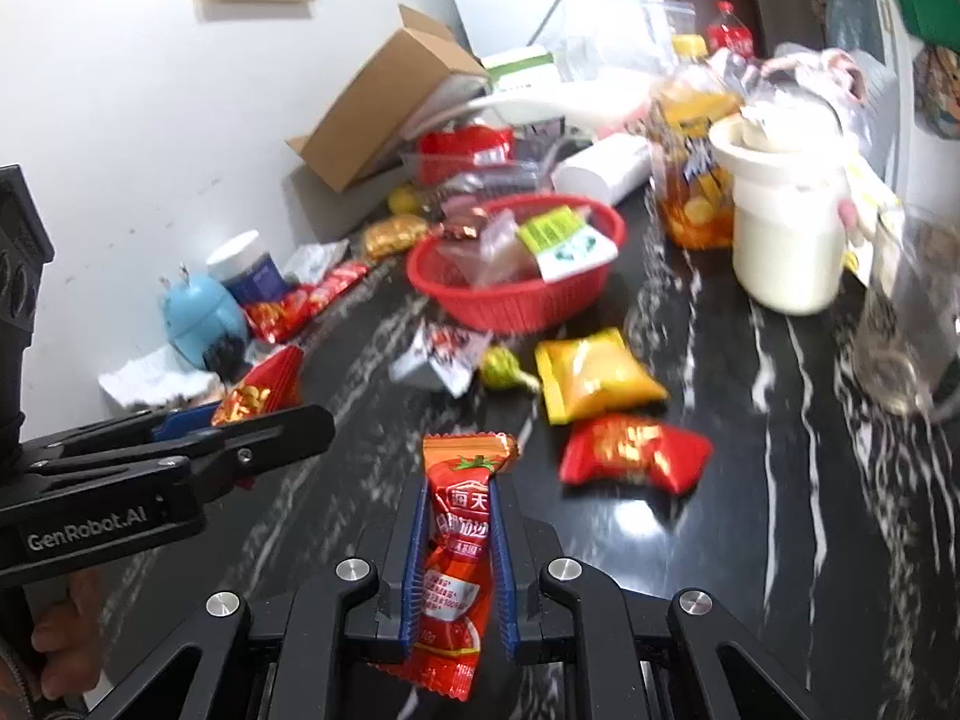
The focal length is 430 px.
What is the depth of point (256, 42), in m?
0.451
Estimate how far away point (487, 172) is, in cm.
52.1
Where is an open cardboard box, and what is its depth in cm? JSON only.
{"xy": [389, 98], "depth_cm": 44.2}
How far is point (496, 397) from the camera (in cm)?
29.2
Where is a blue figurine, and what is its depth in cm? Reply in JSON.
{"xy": [197, 316], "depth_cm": 38.8}
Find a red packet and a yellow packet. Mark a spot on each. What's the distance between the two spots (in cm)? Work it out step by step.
Red packet: at (635, 448), depth ≈ 20.3 cm
Yellow packet: at (597, 376), depth ≈ 23.6 cm
Offset across the image ≈ 3.8 cm
Depth offset = 23.6 - 20.3 = 3.3 cm
Straight-line distance = √(offset across the image² + depth offset²) = √(3.8² + 3.3²) = 5.0 cm
